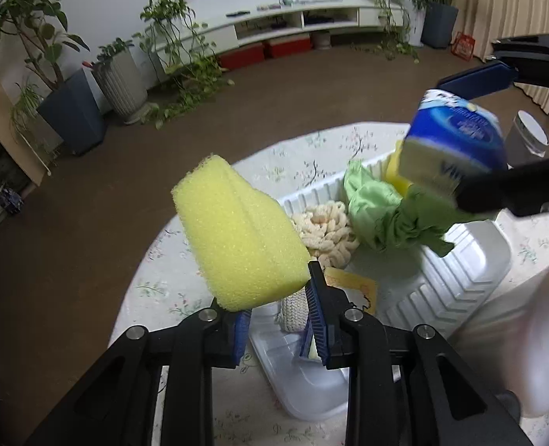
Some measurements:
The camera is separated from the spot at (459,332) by 0.147 m.
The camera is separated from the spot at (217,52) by 1.196 m.
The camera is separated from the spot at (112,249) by 0.858 m.
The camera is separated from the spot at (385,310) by 0.195 m.
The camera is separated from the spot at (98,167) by 1.165 m.
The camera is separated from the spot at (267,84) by 1.298 m.
